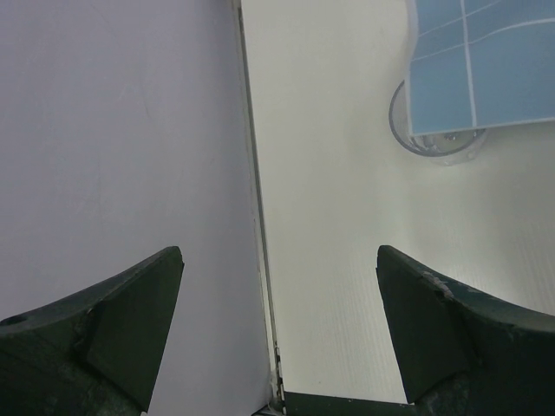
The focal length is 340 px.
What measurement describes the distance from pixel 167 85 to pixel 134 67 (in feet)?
0.161

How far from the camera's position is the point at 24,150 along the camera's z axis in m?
0.305

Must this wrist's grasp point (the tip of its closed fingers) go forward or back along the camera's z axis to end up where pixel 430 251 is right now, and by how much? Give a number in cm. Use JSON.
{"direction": "forward", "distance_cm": 20.9}

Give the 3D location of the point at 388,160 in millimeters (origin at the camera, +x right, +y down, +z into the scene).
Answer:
(122, -54, 392)

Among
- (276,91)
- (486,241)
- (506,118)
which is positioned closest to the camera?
(506,118)

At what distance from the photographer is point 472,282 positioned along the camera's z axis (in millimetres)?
333

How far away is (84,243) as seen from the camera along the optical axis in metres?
0.332

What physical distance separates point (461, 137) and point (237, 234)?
1.058 feet

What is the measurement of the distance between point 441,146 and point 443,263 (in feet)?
0.407

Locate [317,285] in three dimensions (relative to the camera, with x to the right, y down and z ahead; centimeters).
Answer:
(4.4, 9.9, 42.9)

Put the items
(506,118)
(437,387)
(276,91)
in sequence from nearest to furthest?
(437,387) → (506,118) → (276,91)

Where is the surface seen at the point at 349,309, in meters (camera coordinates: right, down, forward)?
(0.080, 0.122, 0.403)

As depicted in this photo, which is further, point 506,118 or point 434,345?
point 506,118

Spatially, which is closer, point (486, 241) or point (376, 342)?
point (486, 241)

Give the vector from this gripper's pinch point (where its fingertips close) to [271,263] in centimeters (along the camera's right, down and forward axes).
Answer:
(-1.3, 6.0, 32.3)

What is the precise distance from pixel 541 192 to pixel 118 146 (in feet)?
1.427

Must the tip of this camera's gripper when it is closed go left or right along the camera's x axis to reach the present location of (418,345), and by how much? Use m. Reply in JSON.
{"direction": "right", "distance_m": 0.044}

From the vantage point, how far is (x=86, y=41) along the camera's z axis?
37.5 centimetres

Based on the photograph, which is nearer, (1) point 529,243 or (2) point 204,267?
(1) point 529,243

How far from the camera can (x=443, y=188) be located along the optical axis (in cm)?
35.6

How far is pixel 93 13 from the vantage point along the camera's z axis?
0.388 m

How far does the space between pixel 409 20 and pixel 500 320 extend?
0.414 metres

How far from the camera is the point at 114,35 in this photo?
406 millimetres

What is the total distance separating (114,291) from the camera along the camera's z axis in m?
0.093

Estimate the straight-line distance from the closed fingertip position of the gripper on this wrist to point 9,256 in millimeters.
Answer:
264

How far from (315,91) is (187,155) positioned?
7.65 inches

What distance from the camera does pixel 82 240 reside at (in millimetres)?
331
